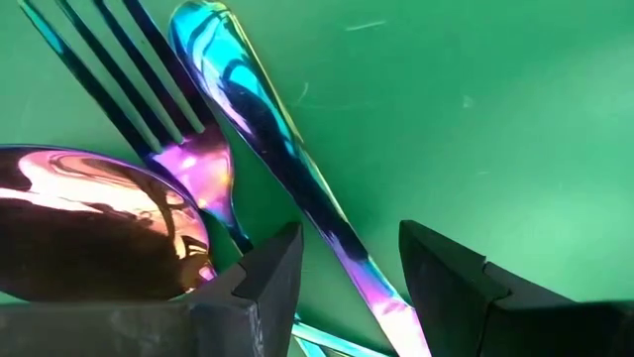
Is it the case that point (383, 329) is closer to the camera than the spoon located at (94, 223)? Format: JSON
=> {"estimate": false}
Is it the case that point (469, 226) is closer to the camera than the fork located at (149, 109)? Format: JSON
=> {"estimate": false}
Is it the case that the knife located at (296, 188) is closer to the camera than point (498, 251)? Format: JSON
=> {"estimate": true}
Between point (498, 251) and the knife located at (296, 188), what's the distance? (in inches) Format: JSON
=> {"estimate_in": 3.5}
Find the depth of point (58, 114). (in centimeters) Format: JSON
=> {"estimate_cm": 8.2}
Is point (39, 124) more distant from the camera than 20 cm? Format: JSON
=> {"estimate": false}
